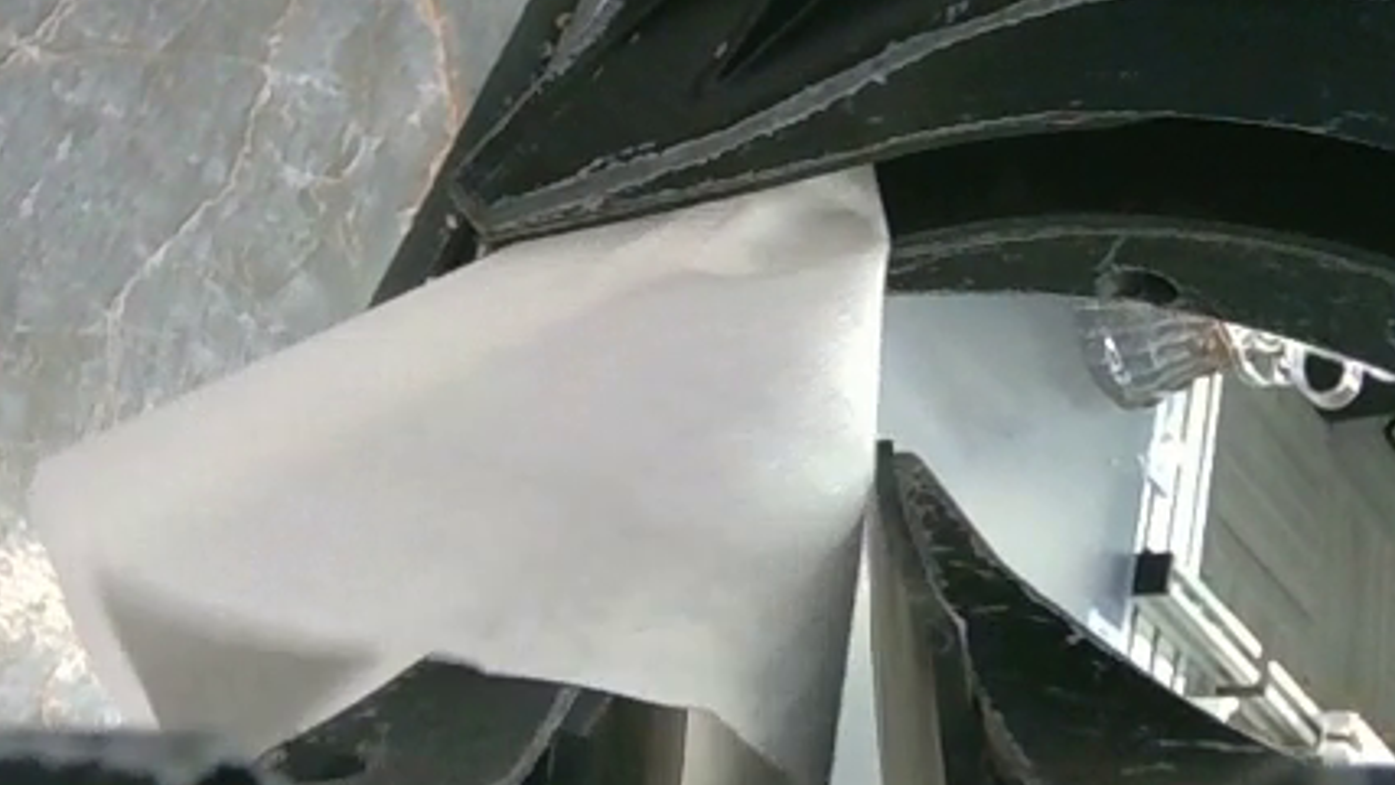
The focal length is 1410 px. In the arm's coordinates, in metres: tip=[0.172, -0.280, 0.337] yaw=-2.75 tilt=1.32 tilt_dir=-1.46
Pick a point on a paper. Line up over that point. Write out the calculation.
Paper: at (526, 483)
Spot straight below the gripper: (778, 466)
Error right in the image ≈ -0.027 m
Error up in the image ≈ -0.004 m
Image right, in the arm's axes = (cos(yaw), sin(yaw)) = (cos(-2.75), sin(-2.75)) = (-0.924, -0.382)
Image up, in the arm's axes = (-sin(yaw), cos(yaw)) = (0.382, -0.924)
Move = error right × image right + error up × image up = -0.027 × (-0.924, -0.382) + (-0.004) × (0.382, -0.924) = (0.023, 0.014) m
Goal = tip + move = (0.172, -0.280) + (0.023, 0.014) = (0.195, -0.266) m
Length of the move = √(0.023² + 0.014²) = 0.027 m
Lined up to begin with (within 0.02 m)? 0.027 ≥ 0.02, so no
